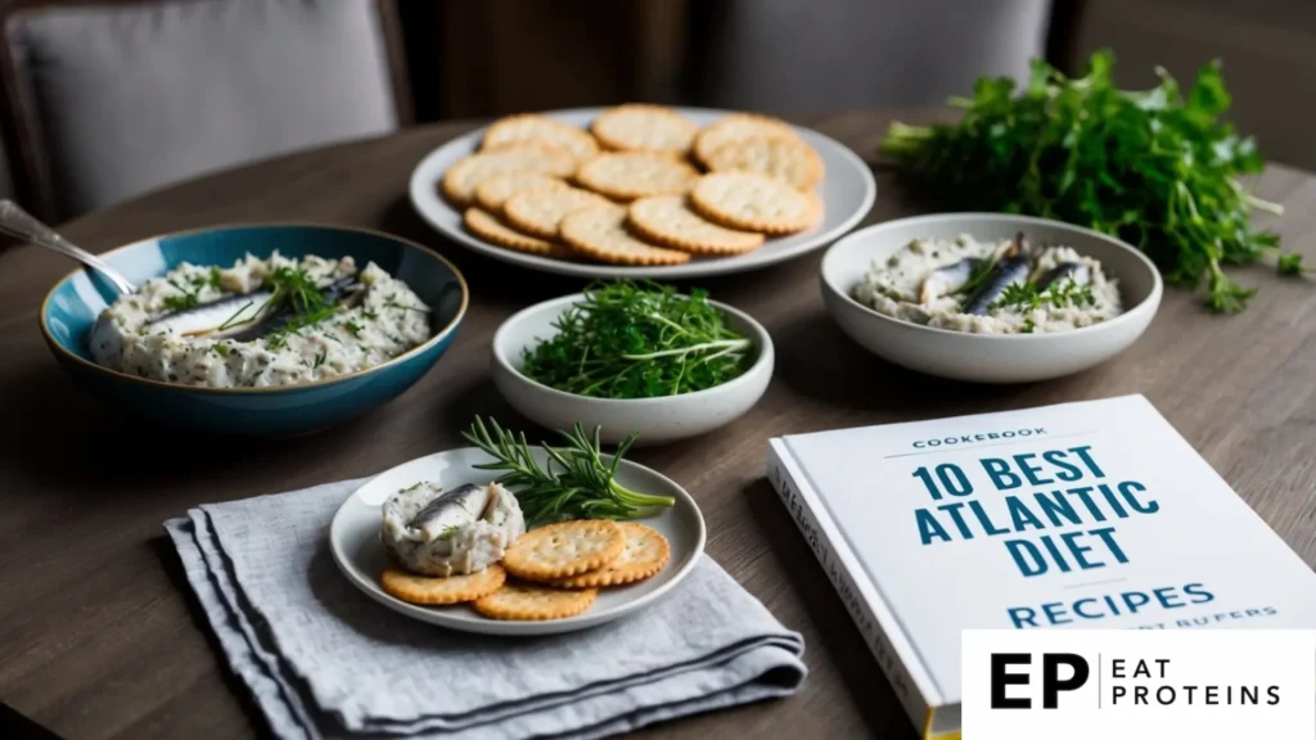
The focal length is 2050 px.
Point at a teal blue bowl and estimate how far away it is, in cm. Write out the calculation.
Position in the image: (255, 402)
Edges: (45, 338), (463, 315)
Apparent size = sqrt((463 - 45)**2 + (338 - 315)**2) = 419 px
Actual size ~ 20.2 cm
Distance from the camera = focal length * actual size / apparent size = 2050 * 20.2 / 419 = 98.8 cm
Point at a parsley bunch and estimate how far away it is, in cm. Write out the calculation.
Position in the image: (1107, 166)
Edges: (893, 122), (1301, 257)
Apparent size = sqrt((1301 - 893)**2 + (257 - 122)**2) = 430 px
Actual size ~ 25.1 cm
Distance from the camera = focal length * actual size / apparent size = 2050 * 25.1 / 430 = 119.7 cm
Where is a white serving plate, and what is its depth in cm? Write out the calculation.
Position in the image: (833, 192)
Edges: (411, 199), (869, 207)
Apparent size = sqrt((869 - 411)**2 + (207 - 199)**2) = 458 px
Actual size ~ 26.9 cm
Distance from the camera = focal length * actual size / apparent size = 2050 * 26.9 / 458 = 120.4 cm
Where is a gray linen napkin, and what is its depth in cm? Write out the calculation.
Position in the image: (454, 671)
Edges: (202, 607), (797, 686)
Apparent size = sqrt((797 - 202)**2 + (686 - 607)**2) = 600 px
Actual size ~ 23.8 cm
Distance from the camera = focal length * actual size / apparent size = 2050 * 23.8 / 600 = 81.3 cm
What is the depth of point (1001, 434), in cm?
94.3
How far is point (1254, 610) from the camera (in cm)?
82.5
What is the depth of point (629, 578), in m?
0.829
